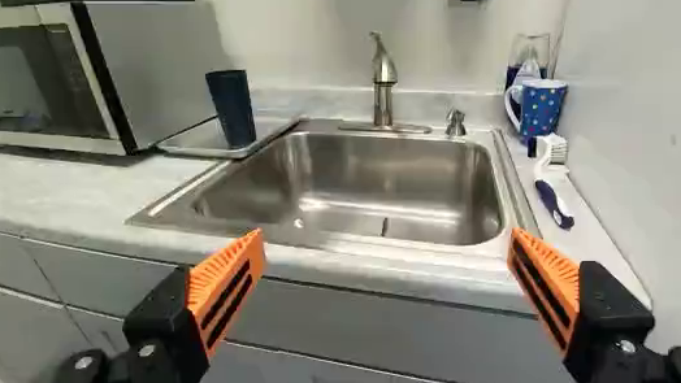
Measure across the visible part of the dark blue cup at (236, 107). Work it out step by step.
Physical size ≈ 7.4 cm
Opposite edges: (217, 111), (250, 105)
Size in pixels = sqrt((250 - 217)^2 + (111 - 105)^2) = 34 px
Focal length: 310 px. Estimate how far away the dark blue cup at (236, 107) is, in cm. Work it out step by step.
Depth = focal length * physical size / size in pixels = 310 * 7.4 / 34 = 67.5 cm
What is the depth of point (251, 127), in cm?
77.1
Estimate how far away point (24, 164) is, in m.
0.68
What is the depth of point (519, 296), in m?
0.36
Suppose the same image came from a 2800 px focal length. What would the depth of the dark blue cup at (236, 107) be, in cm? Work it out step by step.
Depth = focal length * physical size / size in pixels = 2800 * 7.4 / 34 = 609.4 cm
